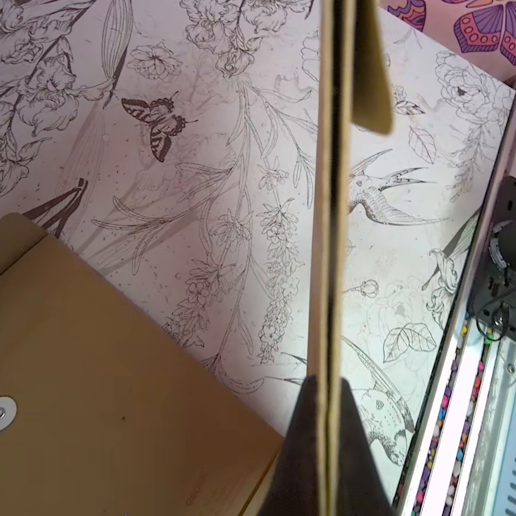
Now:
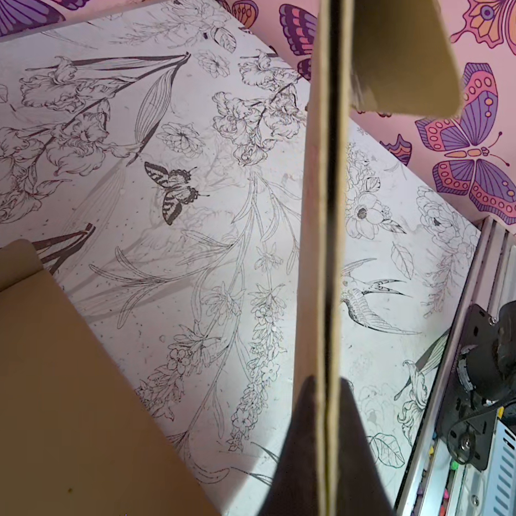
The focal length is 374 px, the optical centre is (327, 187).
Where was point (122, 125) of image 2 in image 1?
[87, 63]
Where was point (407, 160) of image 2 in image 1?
[421, 23]
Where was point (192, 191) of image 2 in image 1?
[179, 120]
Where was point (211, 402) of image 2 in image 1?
[236, 325]
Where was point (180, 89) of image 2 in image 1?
[141, 3]
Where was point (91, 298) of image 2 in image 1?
[101, 251]
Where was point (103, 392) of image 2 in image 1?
[134, 334]
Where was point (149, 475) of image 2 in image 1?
[191, 395]
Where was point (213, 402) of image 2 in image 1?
[239, 324]
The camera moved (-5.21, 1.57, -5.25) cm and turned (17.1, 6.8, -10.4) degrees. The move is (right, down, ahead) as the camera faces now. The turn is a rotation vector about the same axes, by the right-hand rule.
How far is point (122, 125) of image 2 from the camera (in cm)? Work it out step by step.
Match in image 1: (87, 63)
Lens distortion: small, but non-square pixels can throw off triangulation
Depth by eye ≈ 50.2 cm
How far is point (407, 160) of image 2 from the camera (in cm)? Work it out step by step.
Match in image 1: (421, 23)
Lens distortion: small, but non-square pixels can throw off triangulation
Depth by eye ≈ 75.7 cm
